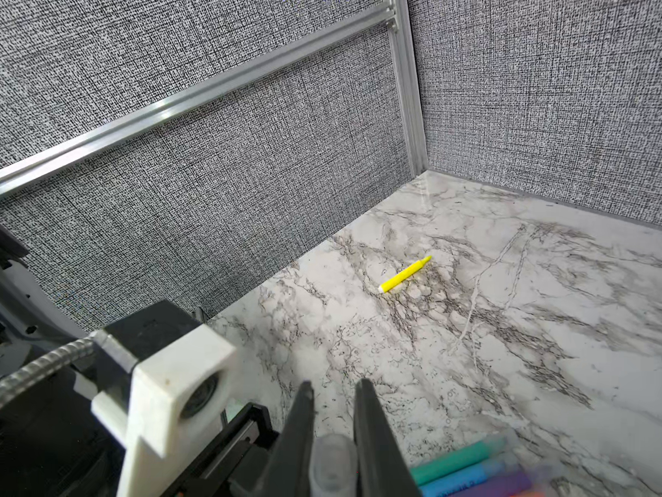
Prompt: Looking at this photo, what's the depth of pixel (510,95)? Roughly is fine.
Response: 56 centimetres

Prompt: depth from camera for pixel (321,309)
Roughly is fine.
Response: 55 centimetres

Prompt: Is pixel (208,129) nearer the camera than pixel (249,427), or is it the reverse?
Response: pixel (249,427)

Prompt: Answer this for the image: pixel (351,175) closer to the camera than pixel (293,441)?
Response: no

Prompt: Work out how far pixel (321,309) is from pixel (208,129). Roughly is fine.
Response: 41 centimetres

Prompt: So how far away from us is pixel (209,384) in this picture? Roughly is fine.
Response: 11 centimetres

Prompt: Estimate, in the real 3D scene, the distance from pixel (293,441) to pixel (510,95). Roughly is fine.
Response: 72 centimetres

